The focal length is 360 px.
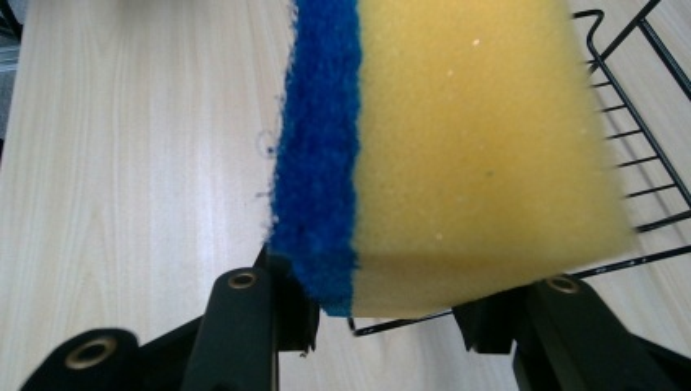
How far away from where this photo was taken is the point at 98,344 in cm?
5.6

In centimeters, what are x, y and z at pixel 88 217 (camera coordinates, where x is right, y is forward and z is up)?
(-17.2, 23.7, -1.5)

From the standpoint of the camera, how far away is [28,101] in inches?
10.78

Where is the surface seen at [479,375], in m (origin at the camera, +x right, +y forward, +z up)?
(0.074, 0.194, -0.099)

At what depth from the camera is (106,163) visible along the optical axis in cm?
25.1

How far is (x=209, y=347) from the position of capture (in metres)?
0.053

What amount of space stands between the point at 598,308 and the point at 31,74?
390mm

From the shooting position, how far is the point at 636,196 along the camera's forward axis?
226 mm

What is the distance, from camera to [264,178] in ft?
0.794

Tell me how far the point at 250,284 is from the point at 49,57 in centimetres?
34.1

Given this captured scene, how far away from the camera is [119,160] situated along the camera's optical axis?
0.827 feet

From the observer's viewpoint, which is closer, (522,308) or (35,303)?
(522,308)

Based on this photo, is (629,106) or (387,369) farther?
(629,106)

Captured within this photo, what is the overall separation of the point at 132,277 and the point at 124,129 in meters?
0.113

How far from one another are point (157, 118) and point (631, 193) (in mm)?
333

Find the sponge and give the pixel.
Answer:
(455,153)

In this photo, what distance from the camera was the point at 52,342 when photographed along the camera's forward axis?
0.209 m

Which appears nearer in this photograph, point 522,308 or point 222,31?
point 522,308
